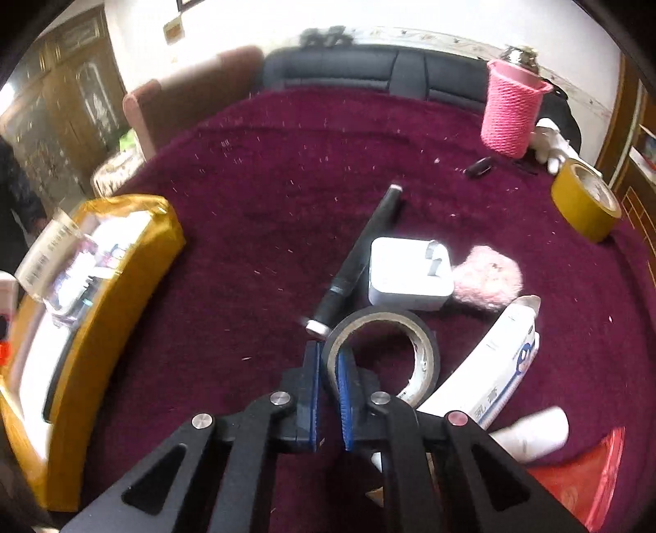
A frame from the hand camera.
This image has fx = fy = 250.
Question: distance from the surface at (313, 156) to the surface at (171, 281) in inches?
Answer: 8.0

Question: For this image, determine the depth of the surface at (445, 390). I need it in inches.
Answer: 4.2

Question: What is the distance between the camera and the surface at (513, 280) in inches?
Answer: 5.0

